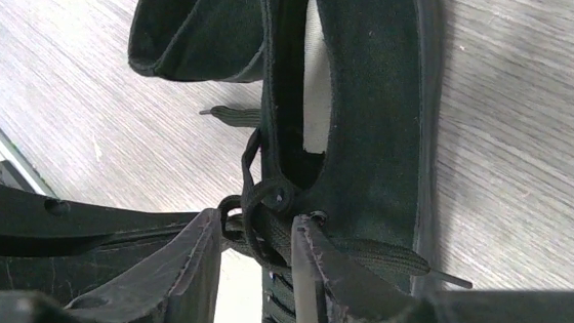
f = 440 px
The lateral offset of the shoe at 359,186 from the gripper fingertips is 41 millimeters to the right.
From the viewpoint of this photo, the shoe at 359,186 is 176 millimeters away.
